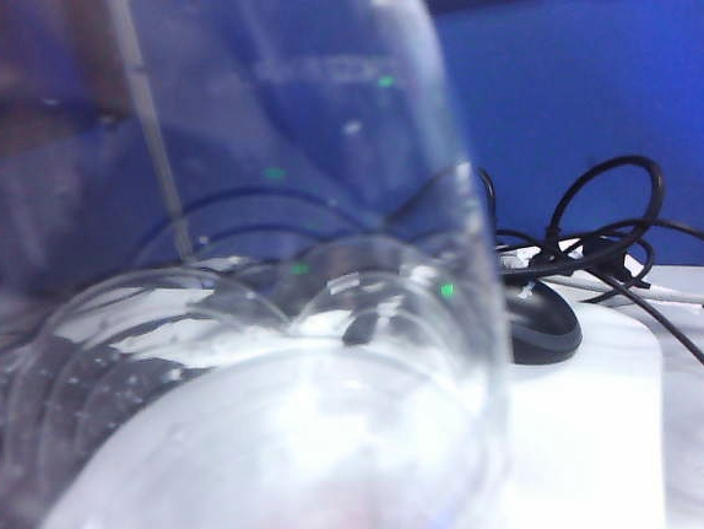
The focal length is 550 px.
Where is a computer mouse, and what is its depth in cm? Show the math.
Position in the image: (545, 324)
Edge pixels: (538, 282), (549, 362)
Size in pixels = sqrt((549 - 538)^2 + (362 - 282)^2) = 81 px
Actual size ≈ 4.3 cm
Distance = focal length * actual size / size in pixels = 550 * 4.3 / 81 = 29.2 cm
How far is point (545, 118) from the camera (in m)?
0.45
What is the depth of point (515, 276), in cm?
29.8
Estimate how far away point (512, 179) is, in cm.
48.3
